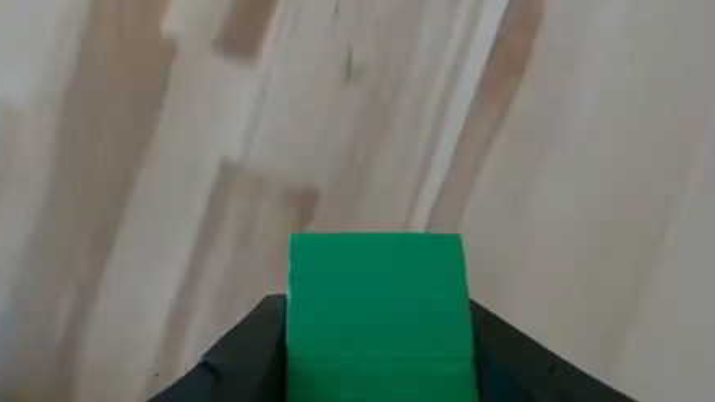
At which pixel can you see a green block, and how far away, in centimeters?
(375, 321), 8.1 centimeters

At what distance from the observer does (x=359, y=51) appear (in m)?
0.219

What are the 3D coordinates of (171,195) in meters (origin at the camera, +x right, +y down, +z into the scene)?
(-0.079, -0.002, 0.216)

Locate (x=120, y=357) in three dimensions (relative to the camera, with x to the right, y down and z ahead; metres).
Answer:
(-0.101, 0.067, 0.213)

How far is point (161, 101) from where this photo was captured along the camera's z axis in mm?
218

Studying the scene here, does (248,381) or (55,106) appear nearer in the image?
(248,381)

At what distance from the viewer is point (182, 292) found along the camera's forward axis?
21.4 cm

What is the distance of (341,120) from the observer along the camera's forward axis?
8.56 inches

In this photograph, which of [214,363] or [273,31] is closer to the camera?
[214,363]

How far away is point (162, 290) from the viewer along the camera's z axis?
0.704ft

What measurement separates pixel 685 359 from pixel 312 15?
20.4 centimetres

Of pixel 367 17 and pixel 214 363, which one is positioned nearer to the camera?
pixel 214 363

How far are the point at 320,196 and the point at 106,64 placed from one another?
0.108 metres

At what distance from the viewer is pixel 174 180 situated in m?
0.216

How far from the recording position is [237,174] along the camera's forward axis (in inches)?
8.52

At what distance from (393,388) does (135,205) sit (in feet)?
0.567

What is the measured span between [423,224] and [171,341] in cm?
11.6

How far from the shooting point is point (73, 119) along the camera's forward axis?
21.8 centimetres
